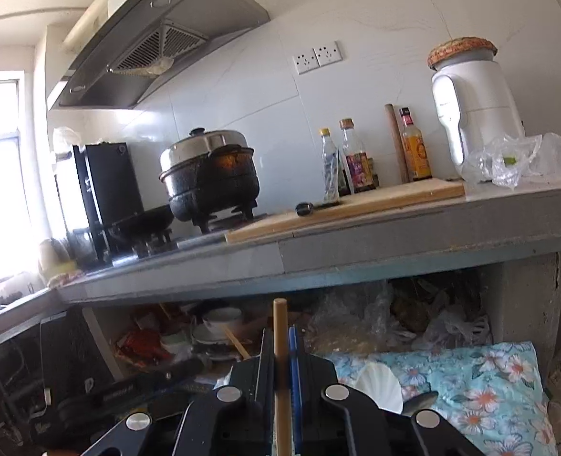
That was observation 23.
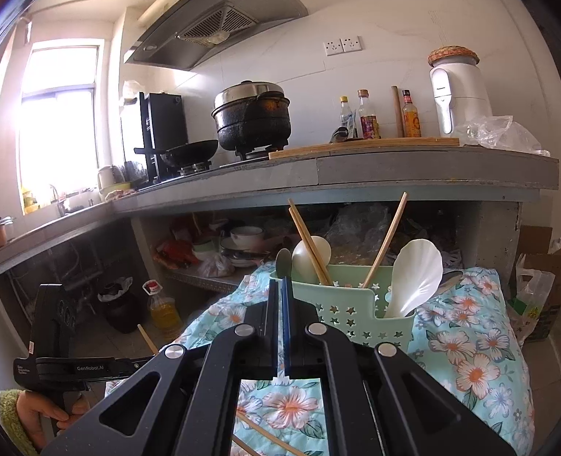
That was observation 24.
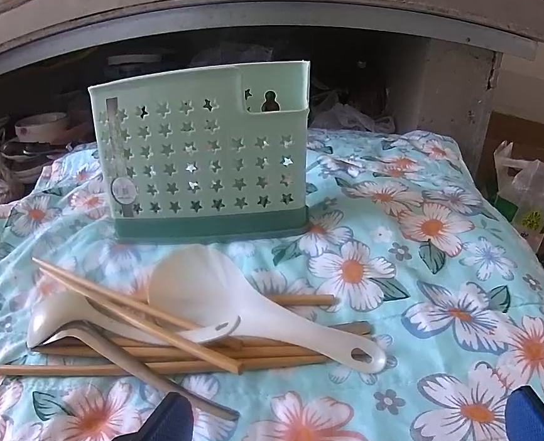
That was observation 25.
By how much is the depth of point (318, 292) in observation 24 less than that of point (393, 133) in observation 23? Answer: 631 millimetres
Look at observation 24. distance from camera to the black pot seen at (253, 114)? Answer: 638 millimetres
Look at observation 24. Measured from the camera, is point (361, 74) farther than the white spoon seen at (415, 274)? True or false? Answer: true
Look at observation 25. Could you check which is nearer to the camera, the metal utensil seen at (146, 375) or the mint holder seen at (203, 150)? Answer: the metal utensil
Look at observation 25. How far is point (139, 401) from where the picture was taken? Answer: 202 millimetres
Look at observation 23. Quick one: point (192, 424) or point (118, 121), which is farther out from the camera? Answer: point (118, 121)
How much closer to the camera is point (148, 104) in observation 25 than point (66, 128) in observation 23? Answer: 1024 millimetres
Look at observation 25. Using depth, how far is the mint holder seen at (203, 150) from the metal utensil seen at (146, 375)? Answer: 166 millimetres
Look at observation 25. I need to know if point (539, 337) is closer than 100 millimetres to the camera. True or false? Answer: false
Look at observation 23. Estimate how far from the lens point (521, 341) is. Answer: 374 millimetres
